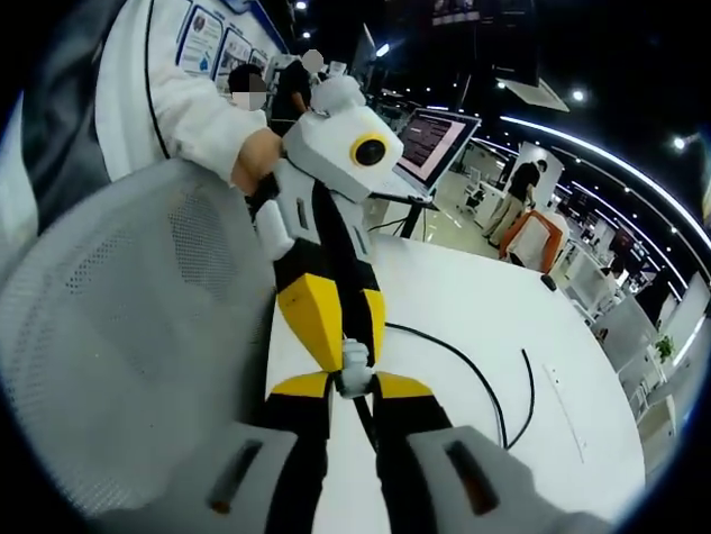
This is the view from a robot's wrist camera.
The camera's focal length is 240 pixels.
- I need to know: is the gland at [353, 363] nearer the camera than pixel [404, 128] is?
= yes
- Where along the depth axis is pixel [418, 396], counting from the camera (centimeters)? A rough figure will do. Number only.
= 8
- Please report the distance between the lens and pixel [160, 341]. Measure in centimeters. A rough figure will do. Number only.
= 15
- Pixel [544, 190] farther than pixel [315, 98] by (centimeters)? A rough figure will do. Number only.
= 415
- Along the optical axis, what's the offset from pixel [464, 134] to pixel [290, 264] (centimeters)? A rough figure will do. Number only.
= -34
